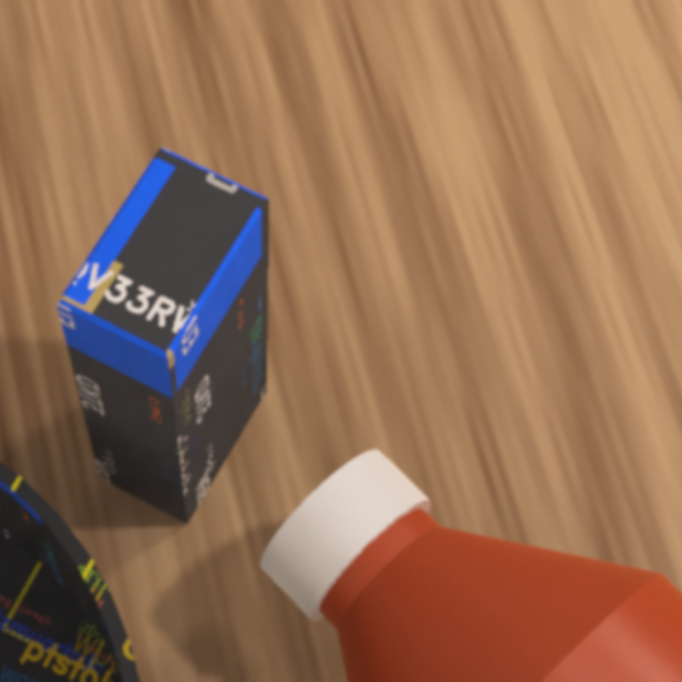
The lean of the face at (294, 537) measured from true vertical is 49 degrees.
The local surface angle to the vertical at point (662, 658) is 64 degrees.
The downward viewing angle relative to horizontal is 65 degrees.
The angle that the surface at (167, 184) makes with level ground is 0 degrees.
